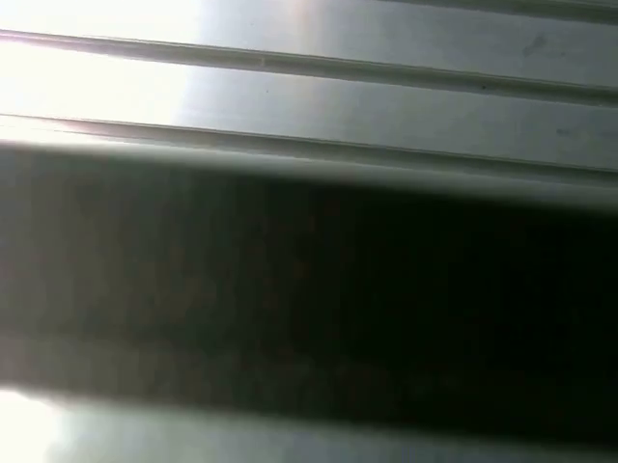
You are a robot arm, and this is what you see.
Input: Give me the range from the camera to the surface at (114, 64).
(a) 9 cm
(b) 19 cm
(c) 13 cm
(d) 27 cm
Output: b
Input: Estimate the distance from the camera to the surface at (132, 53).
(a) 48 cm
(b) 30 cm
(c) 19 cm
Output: c
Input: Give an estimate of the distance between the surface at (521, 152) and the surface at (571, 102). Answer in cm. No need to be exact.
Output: 4 cm
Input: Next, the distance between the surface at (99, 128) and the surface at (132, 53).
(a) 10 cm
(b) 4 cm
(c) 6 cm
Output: b
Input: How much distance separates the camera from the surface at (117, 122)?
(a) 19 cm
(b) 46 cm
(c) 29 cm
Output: a
